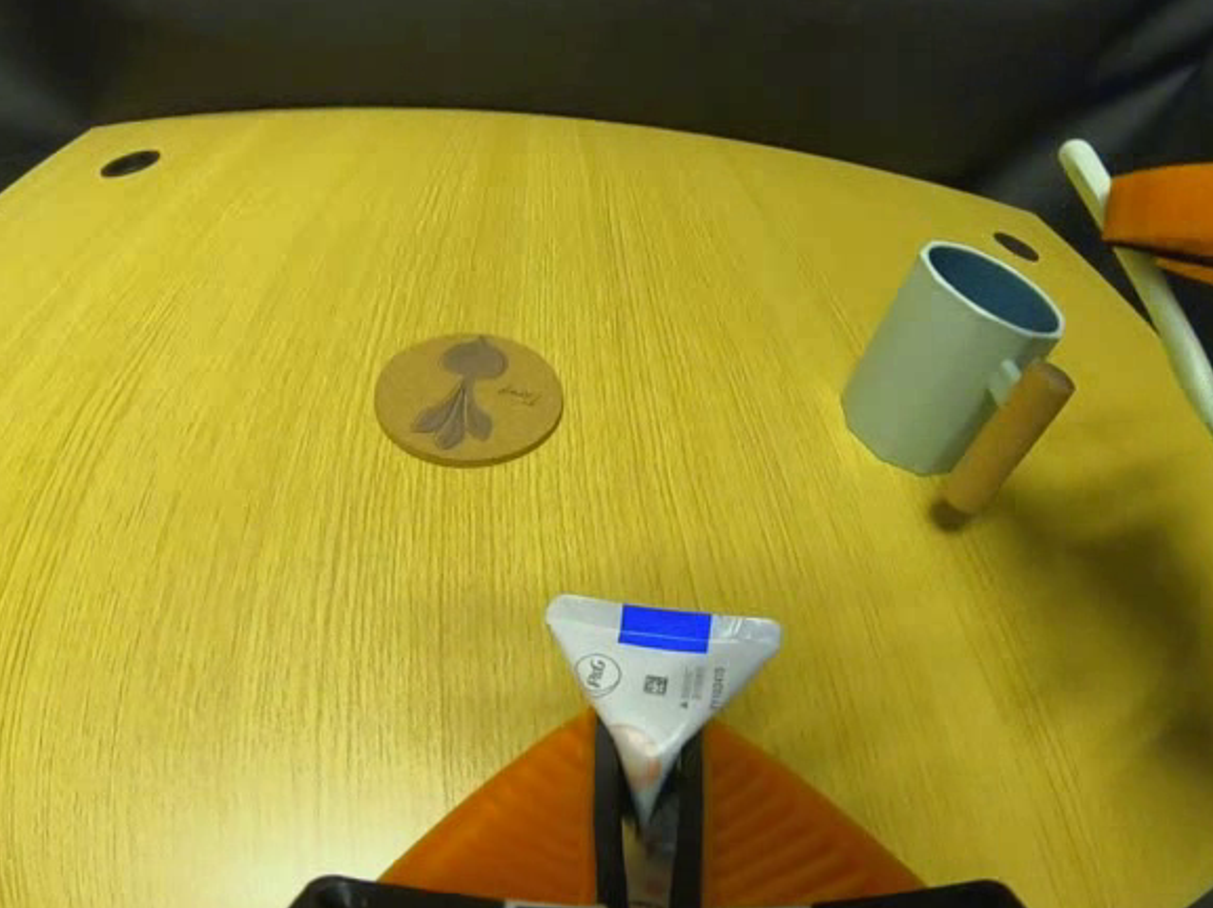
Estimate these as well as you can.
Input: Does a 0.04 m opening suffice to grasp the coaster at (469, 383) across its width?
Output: no
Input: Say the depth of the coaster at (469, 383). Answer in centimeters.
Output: Approximately 27.1 cm.
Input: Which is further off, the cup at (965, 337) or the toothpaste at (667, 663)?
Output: The cup, it's more distant.
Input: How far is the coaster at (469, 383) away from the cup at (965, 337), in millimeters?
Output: Looks like 202 mm.
